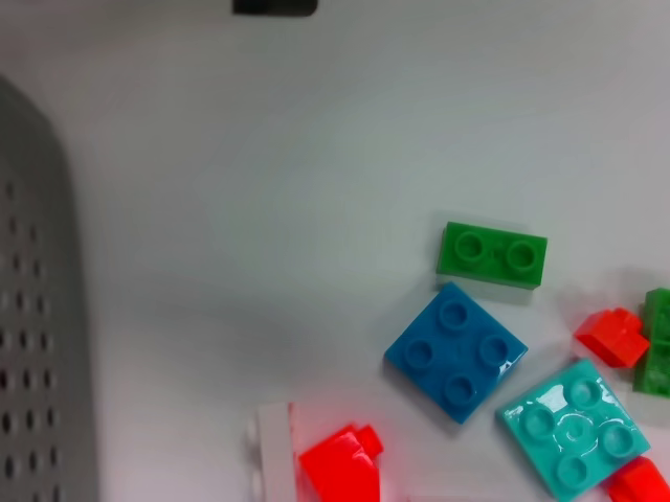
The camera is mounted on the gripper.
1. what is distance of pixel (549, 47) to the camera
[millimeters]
About 217 millimeters.
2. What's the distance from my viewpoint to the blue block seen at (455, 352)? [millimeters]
About 192 millimeters.
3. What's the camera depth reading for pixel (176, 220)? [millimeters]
About 216 millimeters.
